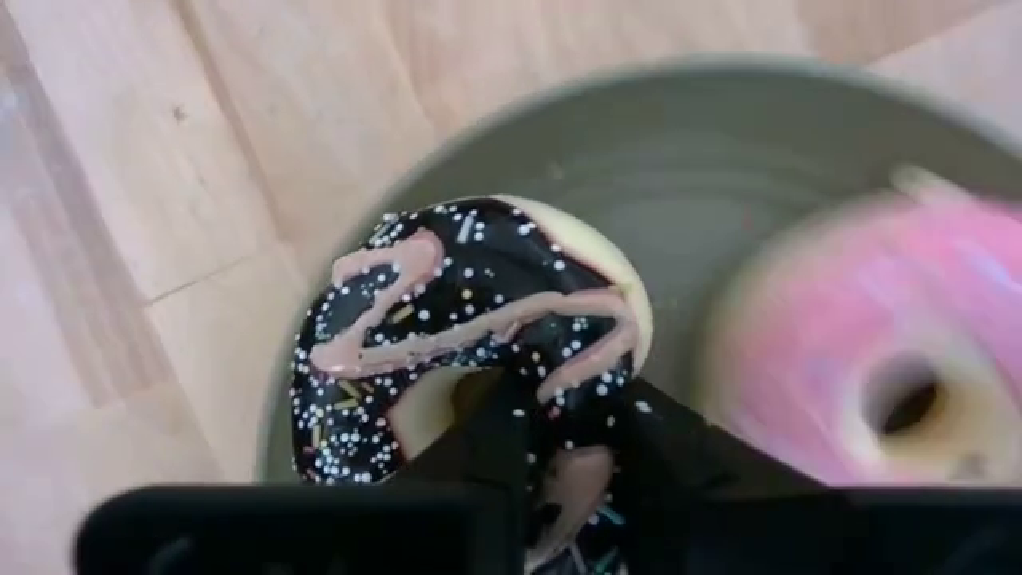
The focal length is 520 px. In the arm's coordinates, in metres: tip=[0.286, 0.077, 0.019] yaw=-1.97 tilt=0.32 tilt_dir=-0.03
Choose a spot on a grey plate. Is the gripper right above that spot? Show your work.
Grey plate: at (751, 152)
Spot straight below the gripper: (562, 376)
Error right in the picture ≈ 0.045 m
Error up in the picture ≈ 0.050 m
Picture right, in the arm's axes = (cos(yaw), sin(yaw)) = (cos(-1.97), sin(-1.97)) = (-0.389, -0.921)
Picture up, in the arm's axes = (-sin(yaw), cos(yaw)) = (0.921, -0.389)
Move = error right * picture right + error up * picture up = 0.045 * (-0.389, -0.921) + 0.050 * (0.921, -0.389) = (0.029, -0.061) m
New position = tip + move = (0.286, 0.077) + (0.029, -0.061) = (0.315, 0.016) m
Length of the move = sqrt(0.029^2 + (-0.061)^2) = 0.068 m
Lined up (within 0.02 m)? 0.068 >= 0.02, so no
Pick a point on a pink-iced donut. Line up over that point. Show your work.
Pink-iced donut: at (895, 360)
Spot straight below the gripper: (562, 376)
Error right in the picture ≈ 0.071 m
Error up in the picture ≈ 0.003 m
Picture right, in the arm's axes = (cos(yaw), sin(yaw)) = (cos(-1.97), sin(-1.97)) = (-0.389, -0.921)
Picture up, in the arm's axes = (-sin(yaw), cos(yaw)) = (0.921, -0.389)
Move = error right * picture right + error up * picture up = 0.071 * (-0.389, -0.921) + 0.003 * (0.921, -0.389) = (-0.025, -0.067) m
New position = tip + move = (0.286, 0.077) + (-0.025, -0.067) = (0.261, 0.010) m
Length of the move = sqrt((-0.025)^2 + (-0.067)^2) = 0.072 m
Lined up already (within 0.02 m)? 0.072 >= 0.02, so no
